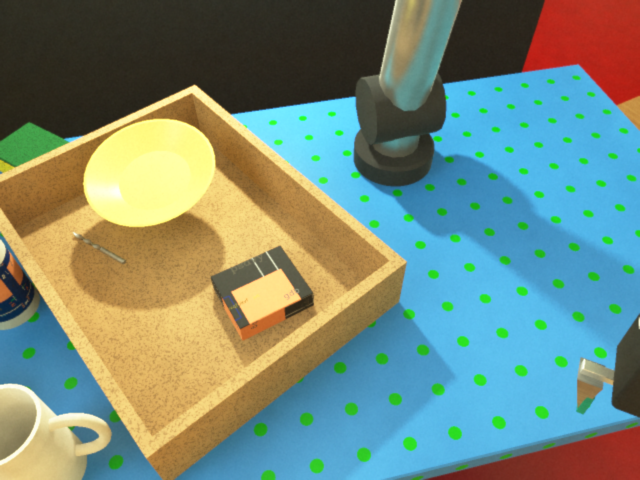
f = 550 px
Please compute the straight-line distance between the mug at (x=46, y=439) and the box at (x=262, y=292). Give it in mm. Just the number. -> 243
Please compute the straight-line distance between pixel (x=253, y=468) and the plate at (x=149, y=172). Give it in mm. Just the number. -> 361
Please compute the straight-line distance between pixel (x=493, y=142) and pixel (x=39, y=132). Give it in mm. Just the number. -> 633
